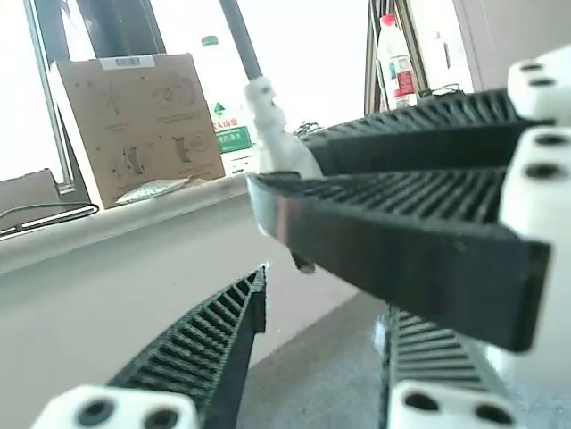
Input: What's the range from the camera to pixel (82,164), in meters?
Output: 0.565 meters.
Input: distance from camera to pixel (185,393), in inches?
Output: 3.2 inches.
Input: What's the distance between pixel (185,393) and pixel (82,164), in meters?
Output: 0.562 meters.
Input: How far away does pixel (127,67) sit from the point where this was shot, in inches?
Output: 23.7 inches.
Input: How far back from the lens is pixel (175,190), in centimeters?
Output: 53.2 centimeters.
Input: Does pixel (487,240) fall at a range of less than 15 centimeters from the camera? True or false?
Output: True.
